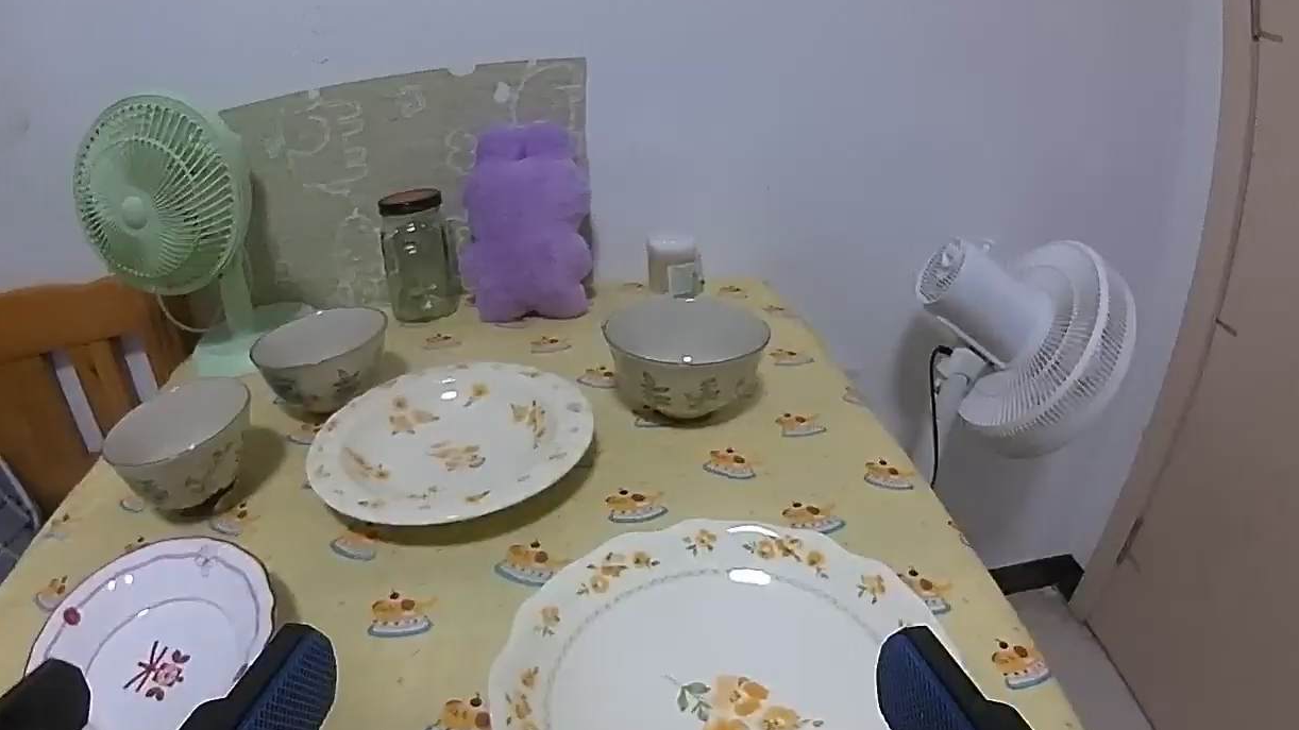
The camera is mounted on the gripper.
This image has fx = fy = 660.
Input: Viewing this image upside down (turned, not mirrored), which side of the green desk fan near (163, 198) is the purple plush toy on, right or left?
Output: left
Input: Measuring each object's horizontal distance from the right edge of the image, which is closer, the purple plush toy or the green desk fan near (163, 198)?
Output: the purple plush toy
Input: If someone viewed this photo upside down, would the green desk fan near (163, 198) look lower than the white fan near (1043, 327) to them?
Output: yes
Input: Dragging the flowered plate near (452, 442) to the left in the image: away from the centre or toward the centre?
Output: away from the centre
